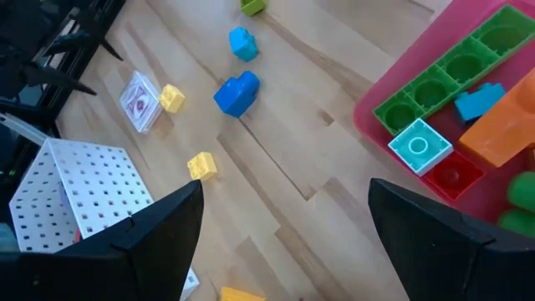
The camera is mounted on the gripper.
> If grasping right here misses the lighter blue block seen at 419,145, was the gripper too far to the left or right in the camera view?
left
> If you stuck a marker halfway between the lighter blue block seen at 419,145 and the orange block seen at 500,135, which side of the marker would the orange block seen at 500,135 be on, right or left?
right
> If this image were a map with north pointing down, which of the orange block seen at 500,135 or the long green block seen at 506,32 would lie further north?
the orange block
